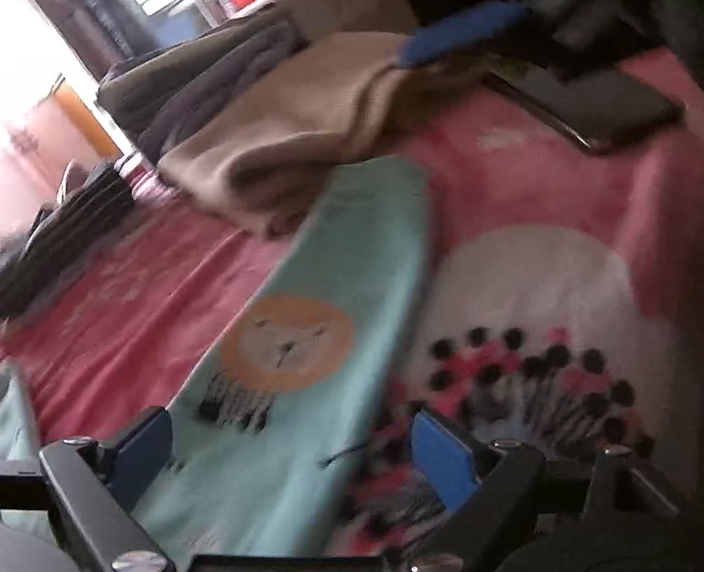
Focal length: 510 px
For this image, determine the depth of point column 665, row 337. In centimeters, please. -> 15.4 centimeters
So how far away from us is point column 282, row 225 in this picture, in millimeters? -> 317 millimeters
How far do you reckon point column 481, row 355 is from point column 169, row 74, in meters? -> 0.494 meters
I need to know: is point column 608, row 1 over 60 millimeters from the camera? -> Yes
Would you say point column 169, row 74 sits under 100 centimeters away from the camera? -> Yes
